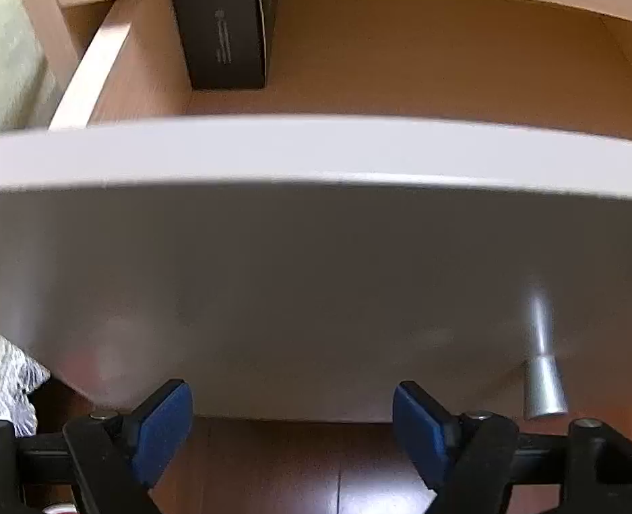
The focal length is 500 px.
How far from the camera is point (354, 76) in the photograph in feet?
0.925

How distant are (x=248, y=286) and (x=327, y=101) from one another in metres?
0.188

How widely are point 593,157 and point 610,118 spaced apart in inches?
9.30

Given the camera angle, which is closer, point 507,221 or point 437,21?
point 507,221

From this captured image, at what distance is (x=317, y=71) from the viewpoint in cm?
28.4

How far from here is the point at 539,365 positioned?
0.140 meters

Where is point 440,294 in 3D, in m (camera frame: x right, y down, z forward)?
(0.028, 0.008, 0.109)

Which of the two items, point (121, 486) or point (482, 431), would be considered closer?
point (121, 486)

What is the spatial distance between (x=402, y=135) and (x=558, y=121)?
227 mm

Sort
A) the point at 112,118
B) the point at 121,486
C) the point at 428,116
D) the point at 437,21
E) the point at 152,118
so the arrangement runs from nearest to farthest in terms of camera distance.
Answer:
the point at 121,486 → the point at 112,118 → the point at 152,118 → the point at 428,116 → the point at 437,21

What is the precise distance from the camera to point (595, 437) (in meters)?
0.081

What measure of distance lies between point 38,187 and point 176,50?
18.5 centimetres

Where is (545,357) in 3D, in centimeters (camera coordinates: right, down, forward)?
(7.0, 3.0, 14.0)

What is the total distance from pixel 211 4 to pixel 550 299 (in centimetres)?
20.8

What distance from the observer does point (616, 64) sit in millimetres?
299

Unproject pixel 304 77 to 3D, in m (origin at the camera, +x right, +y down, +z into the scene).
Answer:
(-0.006, -0.105, 0.282)

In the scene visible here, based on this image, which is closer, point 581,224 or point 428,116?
point 581,224

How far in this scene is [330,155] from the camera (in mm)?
84

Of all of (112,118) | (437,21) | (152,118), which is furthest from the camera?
(437,21)

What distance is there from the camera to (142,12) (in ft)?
0.611

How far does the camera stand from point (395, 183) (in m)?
0.081

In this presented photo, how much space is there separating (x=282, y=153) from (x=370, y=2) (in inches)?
11.59

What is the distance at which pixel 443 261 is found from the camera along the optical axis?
9.9cm
